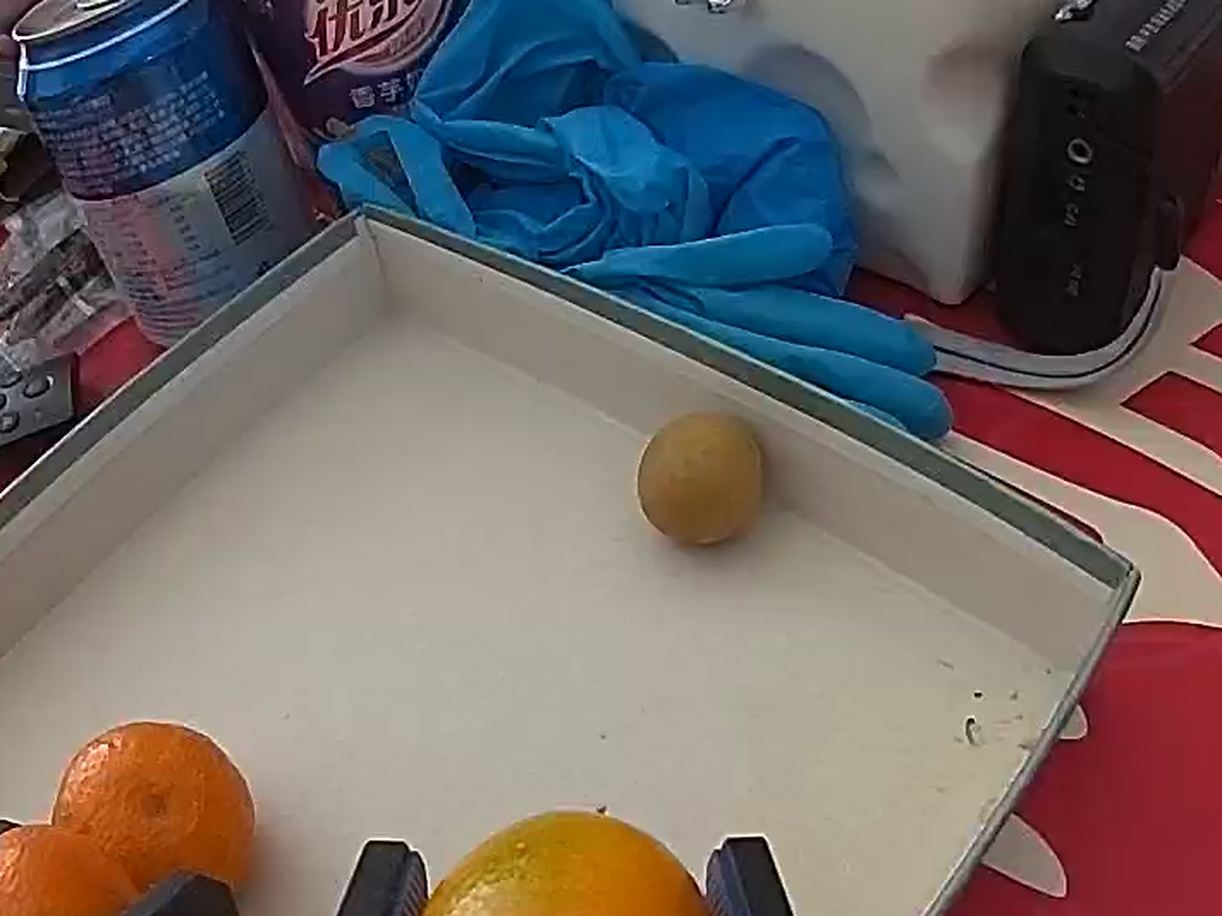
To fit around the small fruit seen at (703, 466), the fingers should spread 25 mm.
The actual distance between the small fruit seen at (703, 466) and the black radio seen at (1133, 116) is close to 118 mm.
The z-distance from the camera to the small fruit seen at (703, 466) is 206 mm.
